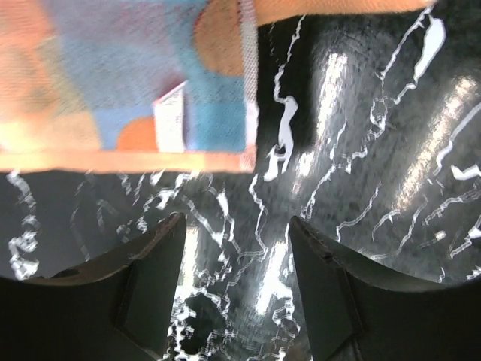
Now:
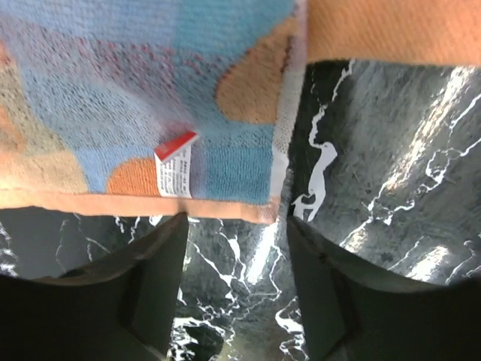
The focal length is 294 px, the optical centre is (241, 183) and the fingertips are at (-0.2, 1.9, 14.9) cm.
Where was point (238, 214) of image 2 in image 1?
[223, 165]
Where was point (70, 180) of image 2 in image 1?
[88, 138]
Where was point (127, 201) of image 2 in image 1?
[133, 157]
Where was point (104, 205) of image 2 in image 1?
[114, 162]
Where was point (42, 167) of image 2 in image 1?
[66, 126]
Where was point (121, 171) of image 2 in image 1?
[129, 128]
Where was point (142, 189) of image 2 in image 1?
[145, 144]
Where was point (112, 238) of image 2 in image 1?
[121, 199]
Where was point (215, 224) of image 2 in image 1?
[206, 177]
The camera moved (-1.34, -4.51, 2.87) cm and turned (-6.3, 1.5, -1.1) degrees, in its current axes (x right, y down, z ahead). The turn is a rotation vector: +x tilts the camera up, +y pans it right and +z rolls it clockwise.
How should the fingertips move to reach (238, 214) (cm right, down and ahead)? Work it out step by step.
In image 1: (223, 165)
Lens distortion: small
With the camera's turn undone = (223, 165) rotated by (6.3, -1.5, 1.1) degrees = (216, 132)
Disparity in y = 132 - 214 = -82 px
Pixels from centre = 132 - 183 = -51 px
Depth = (focal length · move down - pixels from centre · move ahead) / disparity = (294 · (-4.51) - (-51) · 2.87) / (-82) = (-1325.94 - (-146.37)) / (-82) = -1179.57 / (-82) = 14.4 cm
Right of the camera = (x - centre x) · depth / focal length = (238 - 241) · 14.4 / 294 = -0.1 cm
Down from the camera = (y - centre y) · depth / focal length = (214 - 183) · 14.4 / 294 = 1.5 cm
Offset = (right, down, depth) - fingertips = (-0.1, 1.5, 14.4) - (-0.2, 1.9, 14.9) = (0.1, -0.4, -0.5) cm
If I closed now, would that point be between the fingertips? yes
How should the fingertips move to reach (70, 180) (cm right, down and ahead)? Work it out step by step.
In image 1: (88, 138)
Lens distortion: small
With the camera's turn undone = (88, 138) rotated by (6.3, -1.5, 1.1) degrees = (75, 100)
Disparity in y = 100 - 180 = -80 px
Pixels from centre = 100 - 183 = -83 px
Depth = (focal length · move down - pixels from centre · move ahead) / disparity = (294 · (-4.51) - (-83) · 2.87) / (-80) = (-1325.94 - (-238.21)) / (-80) = -1087.73 / (-80) = 13.6 cm
Right of the camera = (x - centre x) · depth / focal length = (70 - 241) · 13.6 / 294 = -7.9 cm
Down from the camera = (y - centre y) · depth / focal length = (180 - 183) · 13.6 / 294 = -0.1 cm
Offset = (right, down, depth) - fingertips = (-7.9, -0.1, 13.6) - (-0.2, 1.9, 14.9) = (-7.7, -2.0, -1.3) cm
If I closed now, would that point be between the fingertips? no
